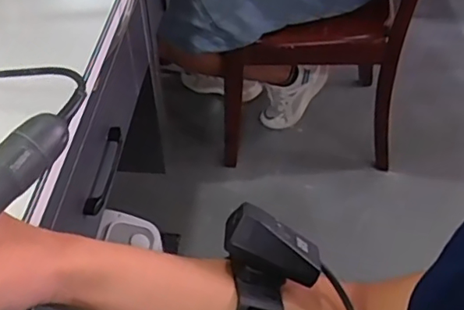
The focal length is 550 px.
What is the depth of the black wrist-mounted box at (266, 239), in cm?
38.1
